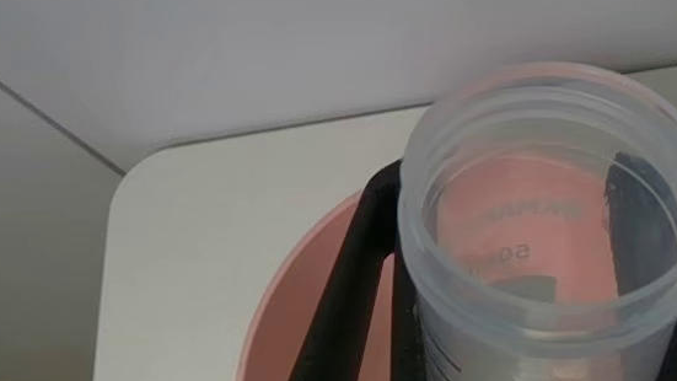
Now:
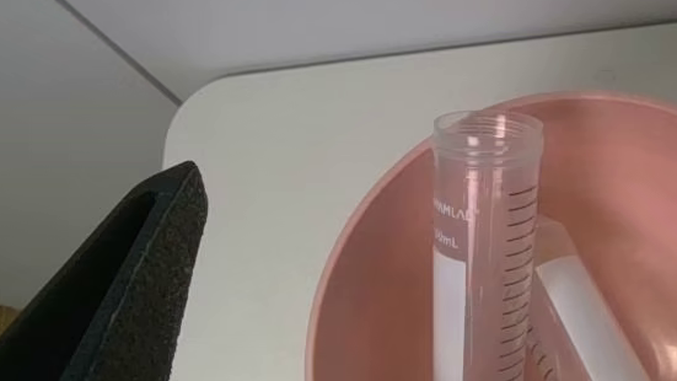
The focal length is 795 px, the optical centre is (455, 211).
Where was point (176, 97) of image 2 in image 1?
[119, 168]
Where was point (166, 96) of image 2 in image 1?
[109, 168]
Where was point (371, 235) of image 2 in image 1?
[298, 292]
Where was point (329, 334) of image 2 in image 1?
out of view
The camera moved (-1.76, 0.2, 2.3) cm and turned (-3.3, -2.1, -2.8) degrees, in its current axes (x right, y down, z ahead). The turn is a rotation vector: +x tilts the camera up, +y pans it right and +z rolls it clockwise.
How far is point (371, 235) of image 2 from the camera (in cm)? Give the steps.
Same point in image 1: (298, 292)
Lens distortion: small
With the camera's turn undone = (298, 292) rotated by (3.3, 2.1, 2.8) degrees = (326, 239)
Parallax in x = 326 - 371 = -45 px
Pixels from centre = 326 - 455 = -129 px
Depth = (focal length * move right - pixels from centre * move ahead) / parallax = (795 * (-1.76) - (-129) * 2.3) / (-45) = (-1399.2 - (-296.7)) / (-45) = -1102.5 / (-45) = 24.5 cm
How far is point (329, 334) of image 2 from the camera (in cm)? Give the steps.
Same point in image 1: out of view, so can't triangulate
Depth ≈ 23.0 cm
